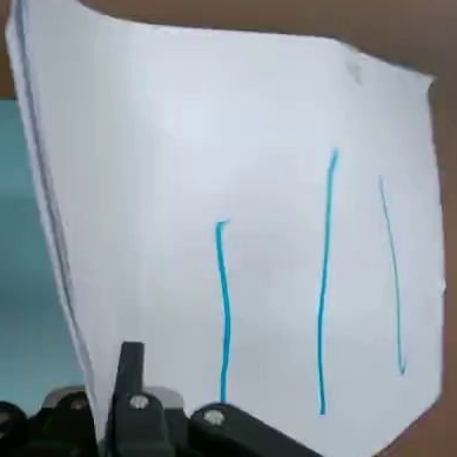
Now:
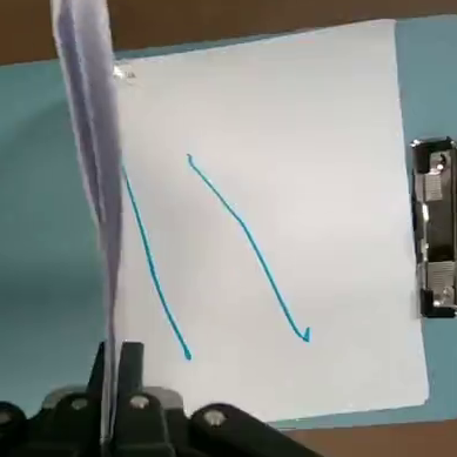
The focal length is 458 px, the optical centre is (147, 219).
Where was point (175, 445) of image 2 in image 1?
on the gripper
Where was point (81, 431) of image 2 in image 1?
on the gripper
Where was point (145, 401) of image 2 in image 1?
on the gripper
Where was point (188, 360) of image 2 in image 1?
hidden
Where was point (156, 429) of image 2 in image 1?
on the gripper
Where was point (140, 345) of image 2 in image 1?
on the gripper
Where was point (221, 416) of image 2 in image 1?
on the gripper
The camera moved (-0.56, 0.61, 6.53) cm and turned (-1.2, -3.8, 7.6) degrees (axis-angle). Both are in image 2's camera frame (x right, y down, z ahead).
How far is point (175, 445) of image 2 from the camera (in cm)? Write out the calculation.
Match in image 1: it moves with the camera, so can't triangulate
Depth by eye ~ 8.5 cm
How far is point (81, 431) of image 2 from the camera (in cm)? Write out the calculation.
Match in image 1: it moves with the camera, so can't triangulate
Depth by eye ~ 9.8 cm
